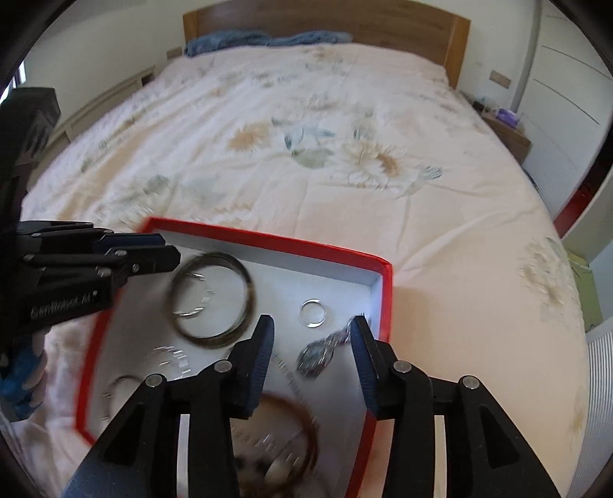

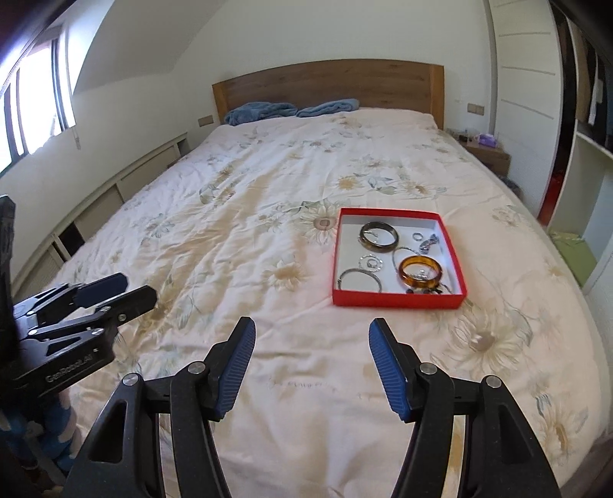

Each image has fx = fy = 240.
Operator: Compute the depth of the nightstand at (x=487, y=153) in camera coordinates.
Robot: 121.6 cm
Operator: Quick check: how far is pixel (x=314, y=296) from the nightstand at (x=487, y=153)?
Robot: 172.5 cm
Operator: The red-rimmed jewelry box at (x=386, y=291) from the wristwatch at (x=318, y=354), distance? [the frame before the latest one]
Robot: 6.4 cm
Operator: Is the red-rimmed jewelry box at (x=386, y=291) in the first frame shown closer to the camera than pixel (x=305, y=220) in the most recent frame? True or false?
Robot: true
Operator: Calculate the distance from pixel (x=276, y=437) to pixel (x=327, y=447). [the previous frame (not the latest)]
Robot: 3.4 cm
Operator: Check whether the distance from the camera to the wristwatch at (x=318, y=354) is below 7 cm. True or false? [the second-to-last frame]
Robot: false
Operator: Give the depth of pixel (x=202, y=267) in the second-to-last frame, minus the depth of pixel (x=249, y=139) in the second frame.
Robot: -105.0 cm
